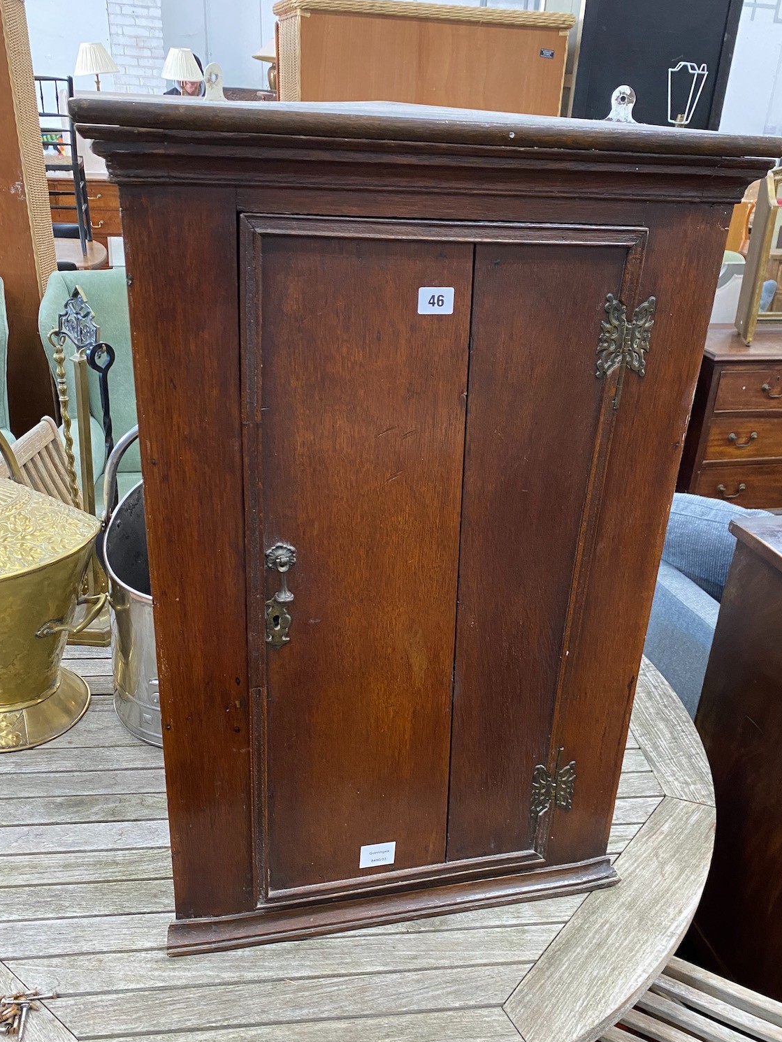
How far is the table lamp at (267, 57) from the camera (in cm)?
486.1
